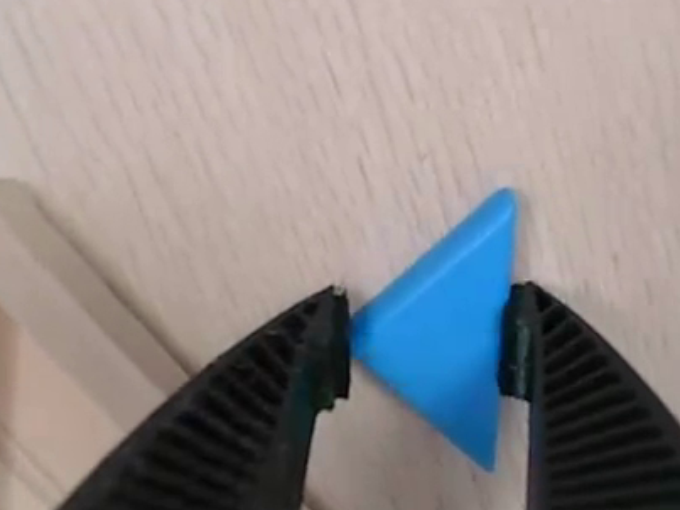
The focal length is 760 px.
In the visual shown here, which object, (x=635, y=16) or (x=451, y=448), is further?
(x=451, y=448)

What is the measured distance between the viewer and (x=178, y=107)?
0.114m

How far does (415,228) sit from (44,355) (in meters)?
0.062

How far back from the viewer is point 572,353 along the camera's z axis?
0.356 ft

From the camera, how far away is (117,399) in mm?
127

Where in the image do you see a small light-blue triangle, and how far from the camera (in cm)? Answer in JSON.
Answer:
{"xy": [447, 321], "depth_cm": 12.0}

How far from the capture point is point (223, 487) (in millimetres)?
91

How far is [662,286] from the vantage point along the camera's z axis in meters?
0.124

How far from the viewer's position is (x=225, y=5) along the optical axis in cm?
10.9

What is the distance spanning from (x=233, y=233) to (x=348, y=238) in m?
0.018

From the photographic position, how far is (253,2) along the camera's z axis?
108 millimetres

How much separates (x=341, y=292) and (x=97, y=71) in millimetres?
49

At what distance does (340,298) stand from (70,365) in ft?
0.139

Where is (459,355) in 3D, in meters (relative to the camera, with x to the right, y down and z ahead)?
(0.019, 0.016, 0.123)

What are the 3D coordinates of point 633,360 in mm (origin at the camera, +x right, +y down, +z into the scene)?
(51, 18, 130)

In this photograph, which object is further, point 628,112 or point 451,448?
point 451,448

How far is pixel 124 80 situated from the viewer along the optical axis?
113 mm
